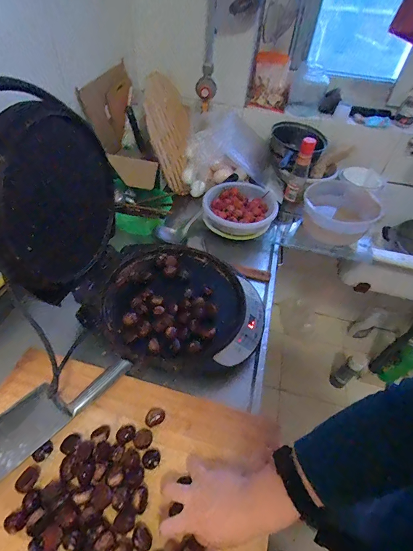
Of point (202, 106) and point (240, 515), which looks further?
point (202, 106)

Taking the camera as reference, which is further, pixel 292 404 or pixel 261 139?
pixel 292 404

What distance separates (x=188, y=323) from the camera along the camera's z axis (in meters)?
0.58

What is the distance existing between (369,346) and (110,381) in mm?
1351

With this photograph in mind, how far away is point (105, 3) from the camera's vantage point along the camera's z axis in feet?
2.56

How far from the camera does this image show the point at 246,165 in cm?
89.3

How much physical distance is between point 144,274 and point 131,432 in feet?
1.02

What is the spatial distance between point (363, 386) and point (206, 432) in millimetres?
1260

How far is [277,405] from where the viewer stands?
1.33 m

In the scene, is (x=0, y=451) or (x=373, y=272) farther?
(x=373, y=272)

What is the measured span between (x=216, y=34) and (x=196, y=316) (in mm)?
786

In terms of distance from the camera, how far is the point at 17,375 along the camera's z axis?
528 mm

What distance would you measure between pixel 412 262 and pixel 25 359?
91.0 centimetres

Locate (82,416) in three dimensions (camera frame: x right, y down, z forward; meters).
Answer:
(-0.198, 0.225, 0.481)

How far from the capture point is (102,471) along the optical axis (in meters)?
0.43

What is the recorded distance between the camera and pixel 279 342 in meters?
1.61

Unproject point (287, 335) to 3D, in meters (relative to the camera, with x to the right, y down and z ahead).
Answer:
(0.427, 0.313, 1.584)

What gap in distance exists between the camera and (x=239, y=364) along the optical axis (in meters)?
0.56

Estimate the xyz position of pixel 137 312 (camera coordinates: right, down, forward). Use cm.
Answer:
(-13.4, 7.3, 58.9)

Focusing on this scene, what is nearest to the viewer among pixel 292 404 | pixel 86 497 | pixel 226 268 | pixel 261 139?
pixel 86 497

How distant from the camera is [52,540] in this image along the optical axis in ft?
1.23

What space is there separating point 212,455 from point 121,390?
181 mm

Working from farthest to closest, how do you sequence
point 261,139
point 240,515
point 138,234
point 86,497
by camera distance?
point 261,139 > point 138,234 > point 86,497 > point 240,515
